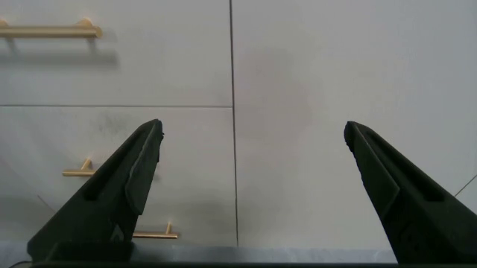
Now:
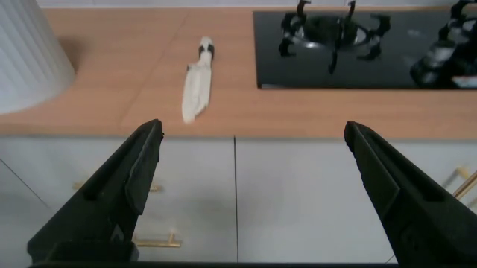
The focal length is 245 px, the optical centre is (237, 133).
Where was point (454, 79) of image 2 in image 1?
out of view
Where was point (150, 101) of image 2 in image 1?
out of view
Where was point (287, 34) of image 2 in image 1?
out of view
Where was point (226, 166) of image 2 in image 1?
[212, 21]
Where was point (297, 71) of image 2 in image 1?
out of view
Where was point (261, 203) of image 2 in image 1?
[270, 122]
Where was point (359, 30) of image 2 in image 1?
out of view
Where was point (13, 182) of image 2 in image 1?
out of view
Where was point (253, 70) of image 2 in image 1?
out of view
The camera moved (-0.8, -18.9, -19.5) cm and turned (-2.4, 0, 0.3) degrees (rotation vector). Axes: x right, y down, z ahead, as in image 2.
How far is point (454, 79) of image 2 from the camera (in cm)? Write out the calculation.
In image 1: out of view, so can't triangulate
Depth by eye ≈ 41.3 cm
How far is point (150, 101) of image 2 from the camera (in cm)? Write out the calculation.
In image 1: out of view, so can't triangulate
Depth by eye ≈ 37.3 cm
